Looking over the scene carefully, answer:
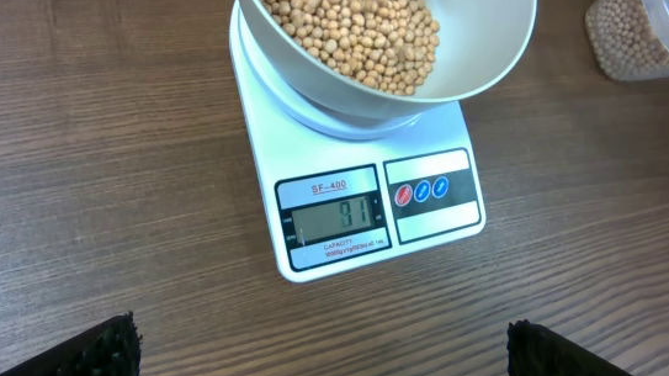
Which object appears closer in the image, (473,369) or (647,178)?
(473,369)

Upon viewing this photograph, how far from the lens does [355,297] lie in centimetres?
25.9

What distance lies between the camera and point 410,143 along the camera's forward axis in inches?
10.63

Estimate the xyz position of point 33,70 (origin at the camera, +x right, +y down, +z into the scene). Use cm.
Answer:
(-17.6, -6.9, 23.4)

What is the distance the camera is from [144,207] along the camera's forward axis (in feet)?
0.769

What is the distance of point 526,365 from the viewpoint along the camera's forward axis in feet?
0.302

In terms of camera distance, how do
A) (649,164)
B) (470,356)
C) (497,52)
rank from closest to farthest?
1. (497,52)
2. (470,356)
3. (649,164)

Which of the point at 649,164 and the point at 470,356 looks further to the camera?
the point at 649,164

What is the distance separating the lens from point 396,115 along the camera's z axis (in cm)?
21.1

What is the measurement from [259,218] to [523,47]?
6.97 inches

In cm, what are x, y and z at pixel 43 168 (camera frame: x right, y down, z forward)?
(-16.4, -1.1, 22.4)

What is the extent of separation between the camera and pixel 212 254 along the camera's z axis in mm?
240

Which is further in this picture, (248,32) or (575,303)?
(575,303)

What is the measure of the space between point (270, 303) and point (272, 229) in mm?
47

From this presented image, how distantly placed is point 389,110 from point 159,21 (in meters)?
0.172

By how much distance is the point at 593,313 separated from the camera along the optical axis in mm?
313

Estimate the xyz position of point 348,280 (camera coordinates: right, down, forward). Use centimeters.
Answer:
(0.9, 6.1, 26.1)

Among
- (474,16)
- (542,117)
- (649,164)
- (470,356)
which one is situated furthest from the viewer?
(649,164)

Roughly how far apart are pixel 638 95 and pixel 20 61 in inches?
19.72

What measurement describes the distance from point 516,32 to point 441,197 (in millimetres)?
110

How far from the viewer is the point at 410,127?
27.2 cm

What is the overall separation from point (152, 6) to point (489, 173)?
268 mm

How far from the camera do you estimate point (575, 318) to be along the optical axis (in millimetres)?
306
